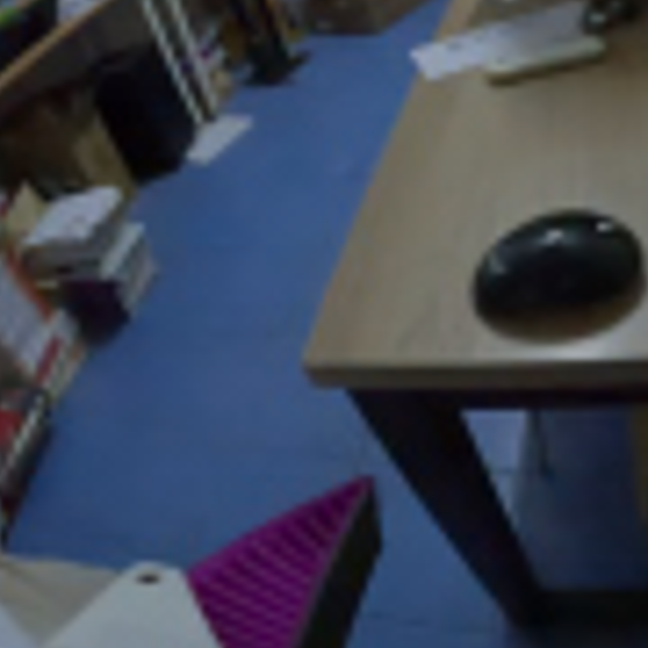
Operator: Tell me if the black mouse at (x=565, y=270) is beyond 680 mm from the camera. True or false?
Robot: false
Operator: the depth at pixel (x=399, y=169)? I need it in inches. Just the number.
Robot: 20.1
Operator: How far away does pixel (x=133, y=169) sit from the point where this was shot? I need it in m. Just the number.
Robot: 2.432
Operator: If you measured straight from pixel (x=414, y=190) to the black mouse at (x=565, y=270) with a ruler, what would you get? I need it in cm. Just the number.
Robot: 17.9
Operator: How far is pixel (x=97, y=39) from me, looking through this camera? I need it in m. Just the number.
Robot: 2.514
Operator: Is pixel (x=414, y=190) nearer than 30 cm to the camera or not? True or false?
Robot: false
